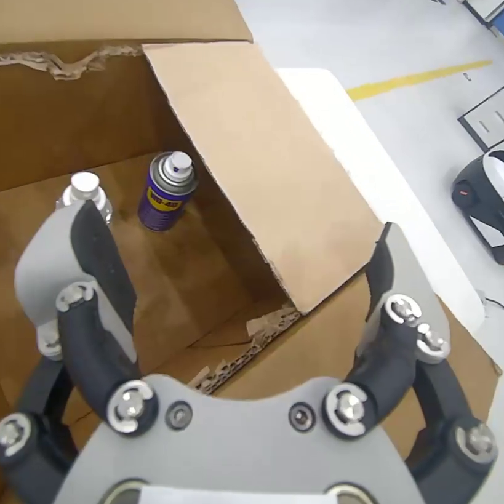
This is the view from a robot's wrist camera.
**How wide is the spray can at 170,188, so I know how far to open the claw? A rough figure will do.**
4 cm

**If I'm looking through this camera, how far away is the spray can at 170,188? A rough figure will do.**
26 cm

